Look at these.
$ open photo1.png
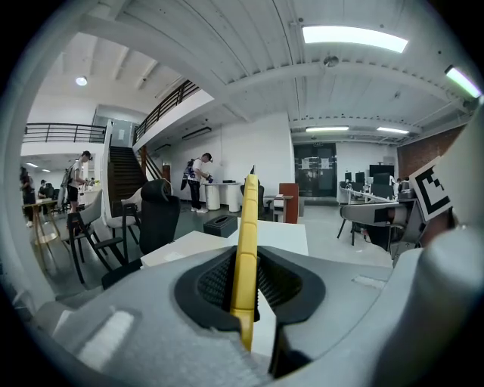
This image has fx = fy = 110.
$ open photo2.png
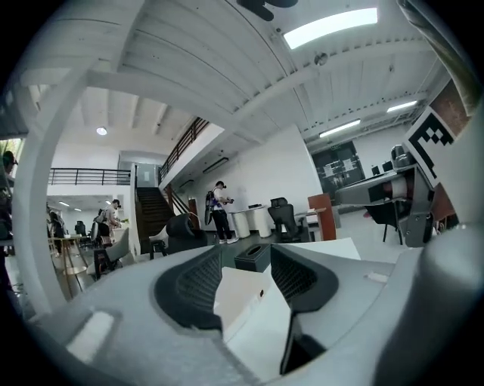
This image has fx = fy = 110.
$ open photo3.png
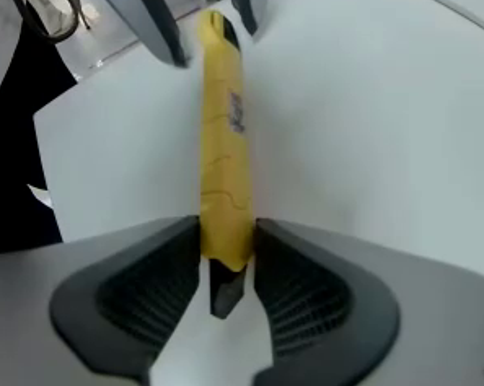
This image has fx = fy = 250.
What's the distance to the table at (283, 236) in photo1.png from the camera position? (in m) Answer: 0.63
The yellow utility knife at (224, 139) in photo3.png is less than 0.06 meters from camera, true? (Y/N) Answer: N.
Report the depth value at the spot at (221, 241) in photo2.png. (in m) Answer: 2.79
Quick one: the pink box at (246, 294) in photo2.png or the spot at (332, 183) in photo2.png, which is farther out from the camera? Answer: spot at (332, 183) in photo2.png
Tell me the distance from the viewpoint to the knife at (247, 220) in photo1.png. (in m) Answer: 0.10
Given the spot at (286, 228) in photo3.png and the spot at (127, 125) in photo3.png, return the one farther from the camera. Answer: spot at (127, 125) in photo3.png
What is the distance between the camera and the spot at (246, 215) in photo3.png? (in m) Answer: 0.13
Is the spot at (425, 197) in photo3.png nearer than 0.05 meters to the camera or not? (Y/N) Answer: N.
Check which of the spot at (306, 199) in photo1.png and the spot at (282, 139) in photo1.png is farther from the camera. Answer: spot at (306, 199) in photo1.png
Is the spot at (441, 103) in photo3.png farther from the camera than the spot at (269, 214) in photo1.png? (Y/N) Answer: N.
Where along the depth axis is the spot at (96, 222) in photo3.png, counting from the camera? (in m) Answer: 0.13
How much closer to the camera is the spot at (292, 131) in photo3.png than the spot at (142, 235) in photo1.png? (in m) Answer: 0.60
